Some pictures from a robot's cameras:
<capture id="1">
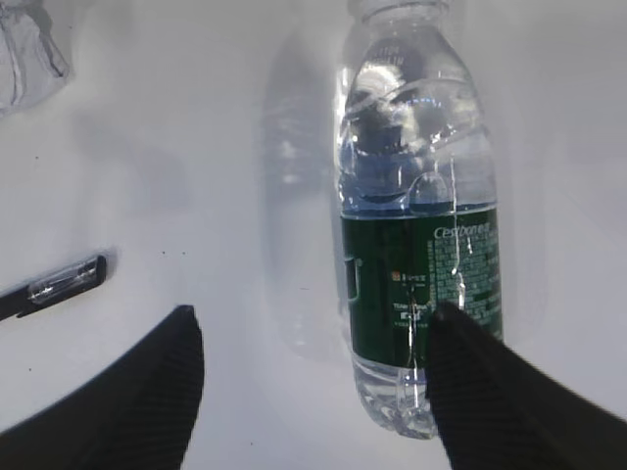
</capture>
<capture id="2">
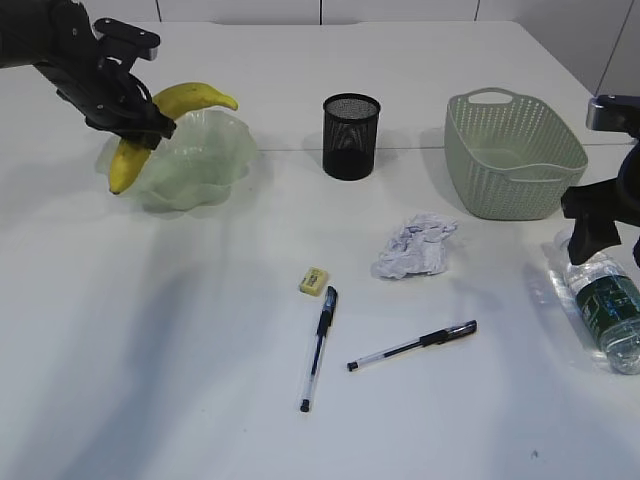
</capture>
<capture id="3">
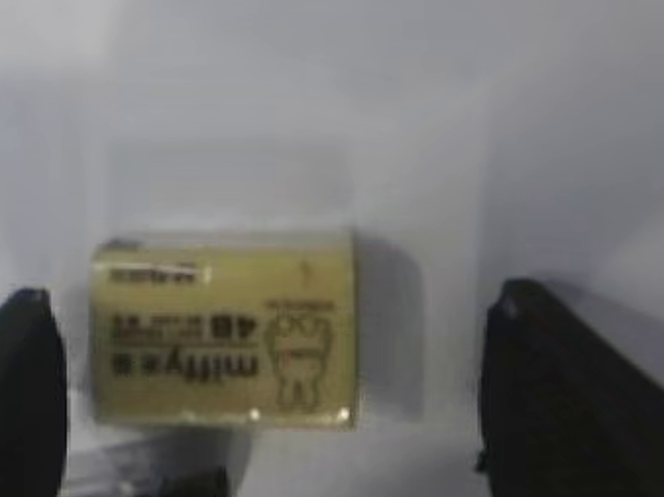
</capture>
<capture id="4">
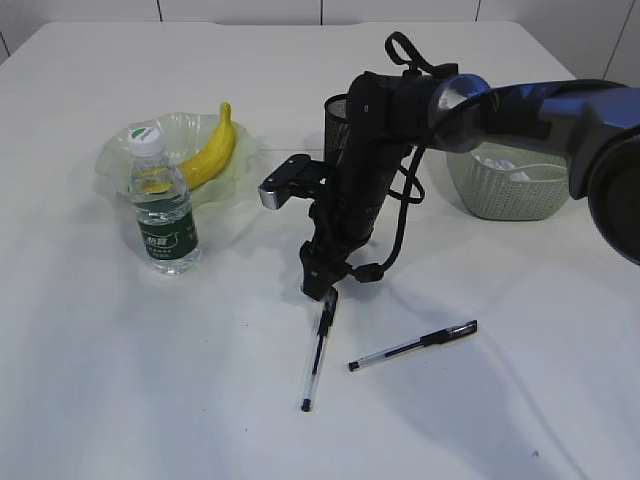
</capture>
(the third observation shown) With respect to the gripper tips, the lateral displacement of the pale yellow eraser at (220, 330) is 0.6 centimeters to the left.
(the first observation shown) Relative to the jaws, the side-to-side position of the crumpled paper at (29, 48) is 11.7 centimeters to the left.
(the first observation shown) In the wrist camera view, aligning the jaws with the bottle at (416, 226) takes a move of 3.8 centimeters to the right and 0.1 centimeters up.
